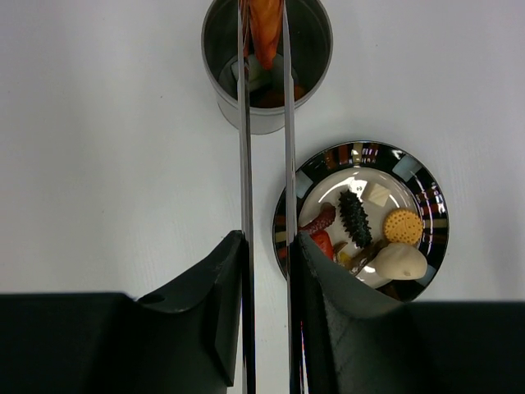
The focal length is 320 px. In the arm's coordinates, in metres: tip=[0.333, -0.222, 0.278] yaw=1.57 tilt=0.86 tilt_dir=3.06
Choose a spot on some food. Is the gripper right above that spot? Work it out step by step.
Food: pixel (399, 262)
Going straight down, the gripper lands at: (253, 209)
Error right in the picture: about 0.165 m
Error up in the picture: about -0.060 m
Picture right, in the arm's axes = (cos(yaw), sin(yaw)) = (cos(1.57), sin(1.57)) = (0.001, 1.000)
Picture up, in the arm's axes = (-sin(yaw), cos(yaw)) = (-1.000, 0.001)
Move = error right * picture right + error up * picture up = 0.165 * (0.001, 1.000) + (-0.060) * (-1.000, 0.001) = (0.060, 0.165) m
Target = tip + move = (0.333, -0.222) + (0.060, 0.165) = (0.393, -0.057) m
Distance to move = sqrt(0.060^2 + 0.165^2) = 0.176 m
Lined up (within 0.02 m)? 0.176 >= 0.02, so no
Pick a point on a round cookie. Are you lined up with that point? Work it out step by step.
Round cookie: pixel (404, 225)
Going straight down, the gripper lands at: (253, 209)
Error right in the picture: about 0.189 m
Error up in the picture: about -0.022 m
Picture right, in the arm's axes = (cos(yaw), sin(yaw)) = (cos(1.57), sin(1.57)) = (0.001, 1.000)
Picture up, in the arm's axes = (-sin(yaw), cos(yaw)) = (-1.000, 0.001)
Move = error right * picture right + error up * picture up = 0.189 * (0.001, 1.000) + (-0.022) * (-1.000, 0.001) = (0.022, 0.189) m
Target = tip + move = (0.333, -0.222) + (0.022, 0.189) = (0.355, -0.033) m
Distance to move = sqrt(0.022^2 + 0.189^2) = 0.190 m
Lined up (within 0.02 m)? 0.190 >= 0.02, so no
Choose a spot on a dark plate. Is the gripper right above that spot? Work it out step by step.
Dark plate: pixel (381, 160)
Going straight down, the gripper lands at: (253, 209)
Error right in the picture: about 0.160 m
Error up in the picture: about 0.059 m
Picture right, in the arm's axes = (cos(yaw), sin(yaw)) = (cos(1.57), sin(1.57)) = (0.001, 1.000)
Picture up, in the arm's axes = (-sin(yaw), cos(yaw)) = (-1.000, 0.001)
Move = error right * picture right + error up * picture up = 0.160 * (0.001, 1.000) + 0.059 * (-1.000, 0.001) = (-0.059, 0.160) m
Target = tip + move = (0.333, -0.222) + (-0.059, 0.160) = (0.274, -0.062) m
Distance to move = sqrt((-0.059)^2 + 0.160^2) = 0.171 m
Lined up (within 0.02 m)? 0.171 >= 0.02, so no
